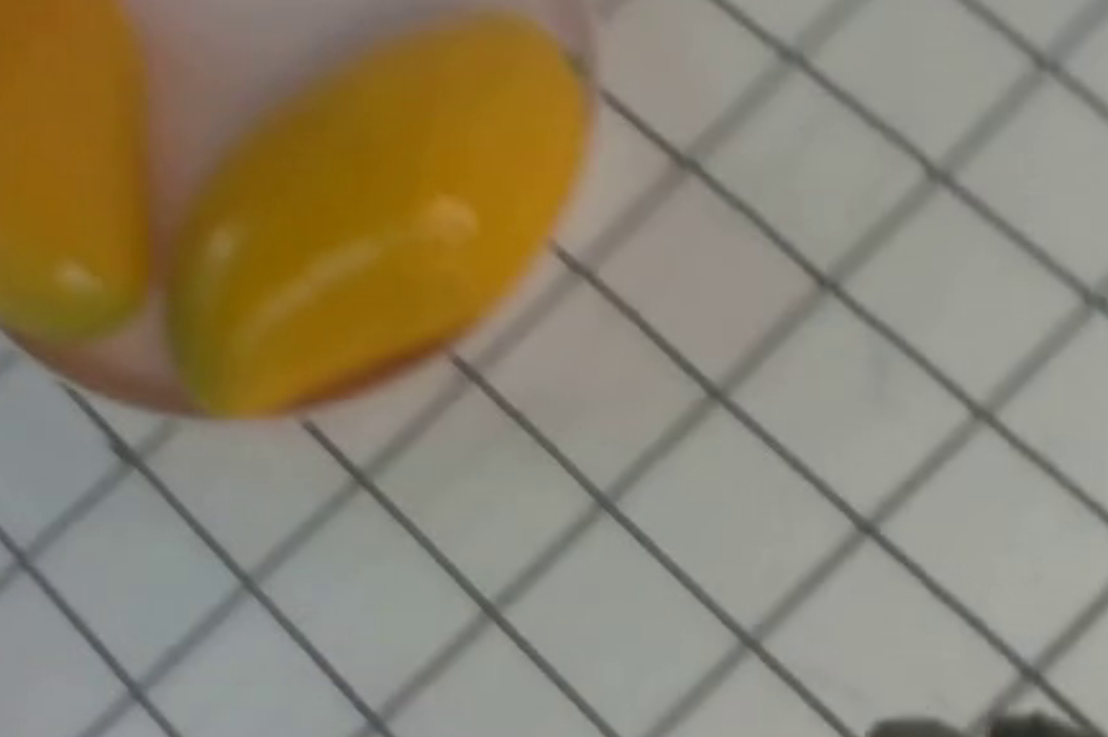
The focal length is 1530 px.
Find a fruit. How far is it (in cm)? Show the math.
Location: (390, 200)
Endpoints: (174, 344), (581, 87)
Apparent size = sqrt((581 - 174)^2 + (344 - 87)^2) = 481 px
Real size ≈ 11.6 cm
Distance = focal length * real size / apparent size = 1530 * 11.6 / 481 = 36.9 cm
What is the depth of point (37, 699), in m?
0.383
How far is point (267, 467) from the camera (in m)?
0.392
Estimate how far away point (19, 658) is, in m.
0.387
